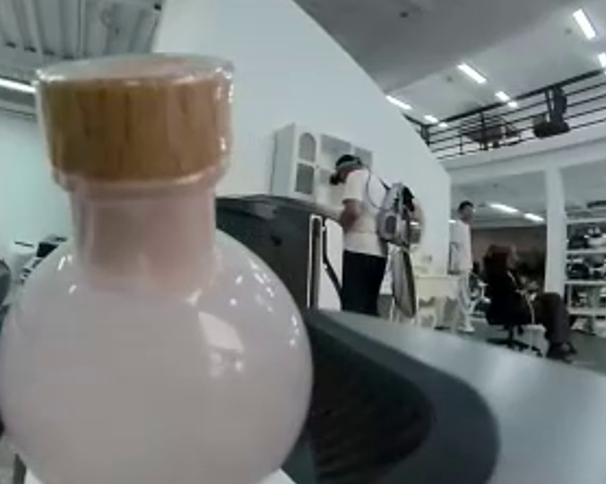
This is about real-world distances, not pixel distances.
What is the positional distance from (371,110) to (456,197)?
396.0cm

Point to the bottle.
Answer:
[153, 365]

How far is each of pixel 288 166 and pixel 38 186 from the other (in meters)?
3.565

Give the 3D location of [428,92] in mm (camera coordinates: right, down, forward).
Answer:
(3164, -3272, 7741)

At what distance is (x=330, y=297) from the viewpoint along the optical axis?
1.573 metres

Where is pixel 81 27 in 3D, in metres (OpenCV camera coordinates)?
(-1.842, -1.892, 2.030)

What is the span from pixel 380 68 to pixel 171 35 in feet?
22.305

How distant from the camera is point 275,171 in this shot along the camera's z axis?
2.852 meters

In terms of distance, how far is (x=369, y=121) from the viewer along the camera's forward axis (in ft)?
11.983

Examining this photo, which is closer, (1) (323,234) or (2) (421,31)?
(1) (323,234)

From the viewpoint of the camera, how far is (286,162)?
2.787 m

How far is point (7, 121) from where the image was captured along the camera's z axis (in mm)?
3077

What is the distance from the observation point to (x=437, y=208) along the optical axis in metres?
4.506

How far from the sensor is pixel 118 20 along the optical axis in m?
2.015

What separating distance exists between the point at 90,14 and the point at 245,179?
6.509 ft

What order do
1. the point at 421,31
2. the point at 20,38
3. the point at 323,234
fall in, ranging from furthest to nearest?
the point at 421,31, the point at 20,38, the point at 323,234

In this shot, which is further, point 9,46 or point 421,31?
point 421,31

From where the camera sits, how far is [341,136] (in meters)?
3.370
